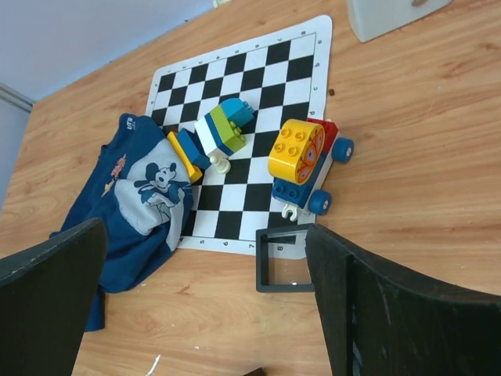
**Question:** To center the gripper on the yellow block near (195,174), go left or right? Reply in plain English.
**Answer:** In this image, the yellow block near (195,174) sits on the gripper's left.

